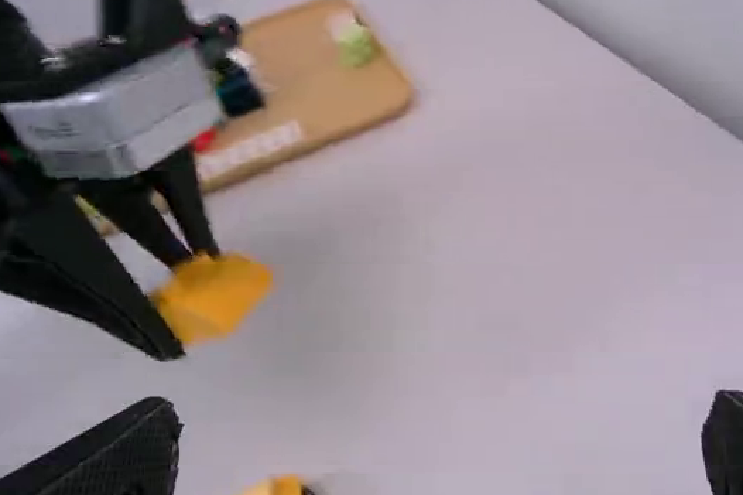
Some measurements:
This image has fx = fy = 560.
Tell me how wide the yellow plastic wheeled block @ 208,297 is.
It's about 3.9 cm across.
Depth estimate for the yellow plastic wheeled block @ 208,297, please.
Depth: 21.1 cm.
